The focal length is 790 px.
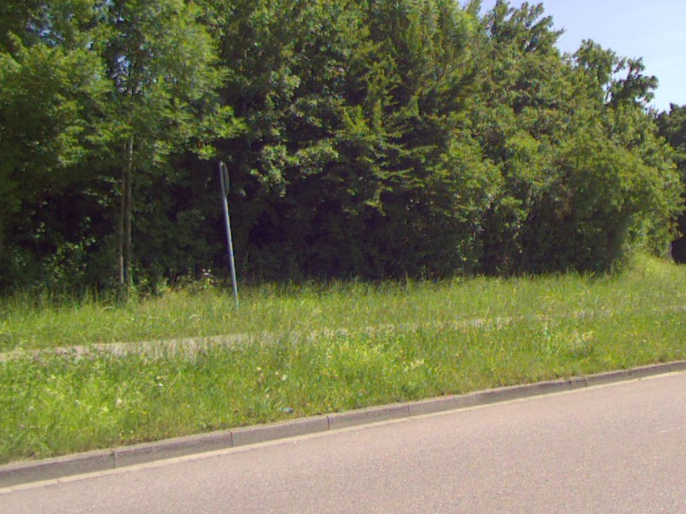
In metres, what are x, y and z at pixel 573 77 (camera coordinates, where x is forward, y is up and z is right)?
(34.26, 7.51, 10.06)

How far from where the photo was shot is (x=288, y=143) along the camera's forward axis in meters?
20.3

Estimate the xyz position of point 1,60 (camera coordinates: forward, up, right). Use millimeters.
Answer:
(12825, 3055, -5503)

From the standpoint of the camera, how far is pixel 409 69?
2132cm

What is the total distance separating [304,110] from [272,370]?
1268 cm

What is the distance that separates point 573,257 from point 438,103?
8.76 meters

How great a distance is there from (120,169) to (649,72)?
23290 mm

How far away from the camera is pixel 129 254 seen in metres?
18.6

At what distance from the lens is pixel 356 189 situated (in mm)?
20542

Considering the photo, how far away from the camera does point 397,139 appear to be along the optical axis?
786 inches

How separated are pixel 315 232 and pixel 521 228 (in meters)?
7.37

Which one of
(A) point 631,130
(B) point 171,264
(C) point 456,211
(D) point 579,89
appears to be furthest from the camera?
(D) point 579,89

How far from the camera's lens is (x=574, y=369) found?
9.73 m

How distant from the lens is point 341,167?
19.5m

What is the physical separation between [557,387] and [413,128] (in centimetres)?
1305

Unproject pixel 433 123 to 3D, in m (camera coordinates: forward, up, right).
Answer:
(20.48, 3.33, 2.35)

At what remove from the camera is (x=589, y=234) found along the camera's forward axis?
27184 millimetres

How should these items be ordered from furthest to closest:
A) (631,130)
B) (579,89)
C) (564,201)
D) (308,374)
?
(579,89) > (631,130) > (564,201) > (308,374)

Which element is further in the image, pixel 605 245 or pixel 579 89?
pixel 579 89

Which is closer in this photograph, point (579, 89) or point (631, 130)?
point (631, 130)

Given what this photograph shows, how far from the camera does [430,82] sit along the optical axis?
20849 millimetres

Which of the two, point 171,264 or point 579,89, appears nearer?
point 171,264

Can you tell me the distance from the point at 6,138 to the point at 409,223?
11.0 metres
